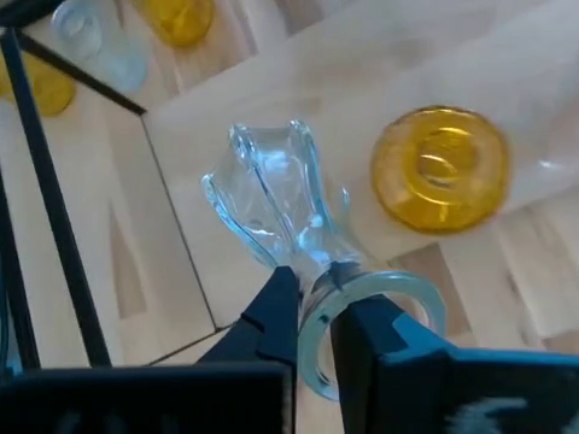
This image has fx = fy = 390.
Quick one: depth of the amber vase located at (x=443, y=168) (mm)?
Around 197 mm

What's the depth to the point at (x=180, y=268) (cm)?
Around 36.8 cm

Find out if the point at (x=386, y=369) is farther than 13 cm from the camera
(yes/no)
No

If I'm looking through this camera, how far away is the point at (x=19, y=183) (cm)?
Around 41.4 cm

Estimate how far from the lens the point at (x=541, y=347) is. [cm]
Around 30.5 cm

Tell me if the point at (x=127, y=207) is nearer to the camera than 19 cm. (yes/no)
No

